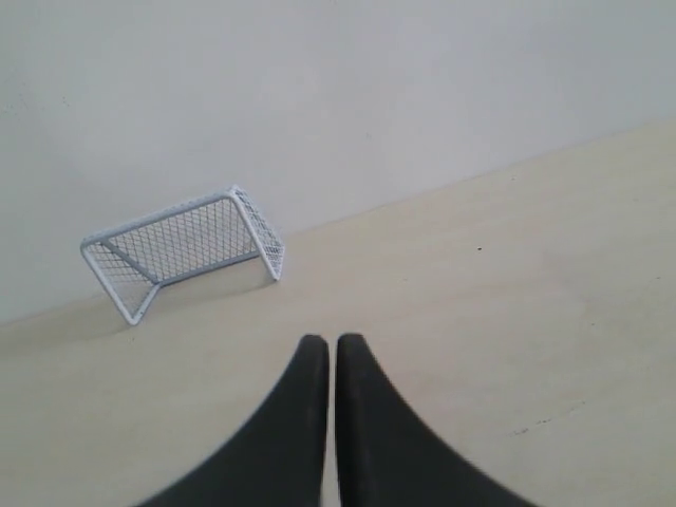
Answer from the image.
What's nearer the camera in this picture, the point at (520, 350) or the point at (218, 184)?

I'd say the point at (520, 350).

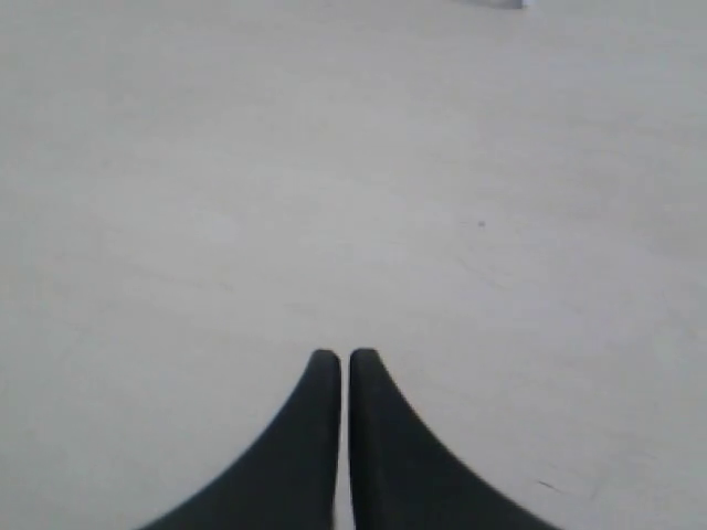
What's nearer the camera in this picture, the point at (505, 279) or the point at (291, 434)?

I'd say the point at (291, 434).

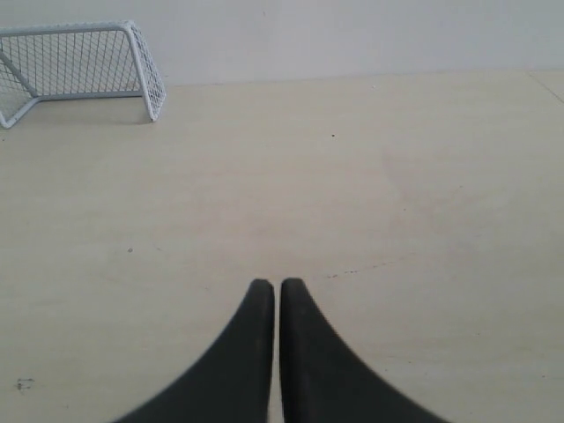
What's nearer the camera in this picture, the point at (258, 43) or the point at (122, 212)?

I'd say the point at (122, 212).

